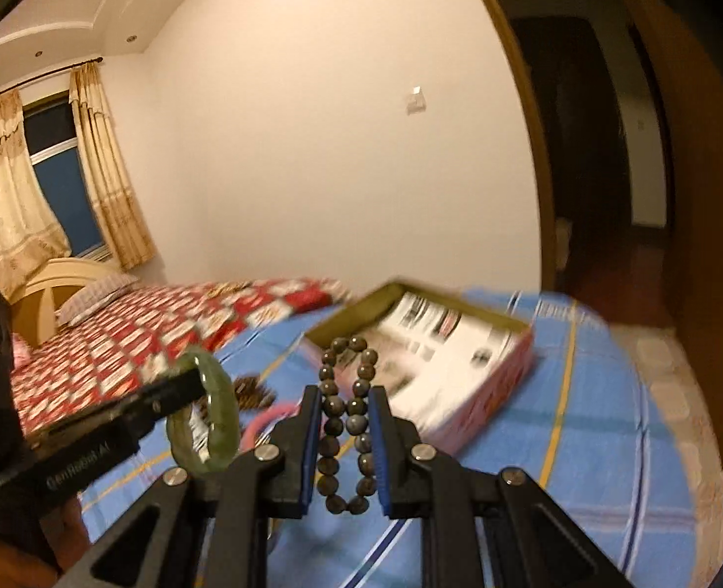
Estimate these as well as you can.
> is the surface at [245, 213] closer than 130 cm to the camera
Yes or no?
No
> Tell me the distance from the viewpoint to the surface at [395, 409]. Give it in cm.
24.9 cm
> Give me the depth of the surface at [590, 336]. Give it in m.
0.245 m
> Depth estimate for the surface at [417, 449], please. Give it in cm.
7.5 cm
